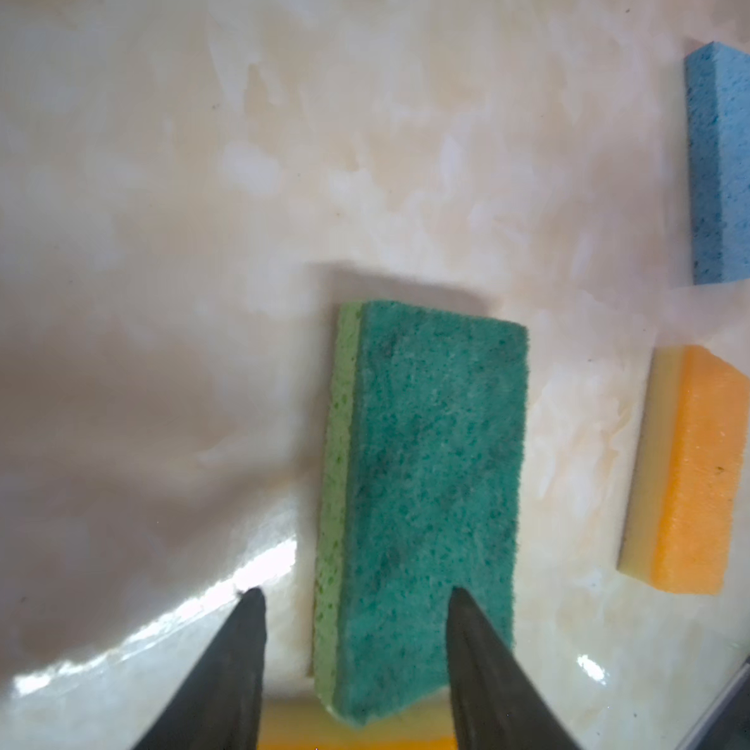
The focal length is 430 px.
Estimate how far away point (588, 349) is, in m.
0.202
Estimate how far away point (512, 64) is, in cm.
17.1
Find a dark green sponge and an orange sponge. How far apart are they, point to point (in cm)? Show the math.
Dark green sponge: pixel (426, 421), depth ≈ 13.0 cm
Orange sponge: pixel (696, 406), depth ≈ 21.5 cm
Offset in the image plane ≈ 15.2 cm
Depth offset = 21.5 − 13.0 = 8.5 cm
Straight-line distance = √(offset in the image plane² + depth offset²) = √(15.2² + 8.5²) = 17.4 cm
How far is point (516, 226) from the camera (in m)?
0.176
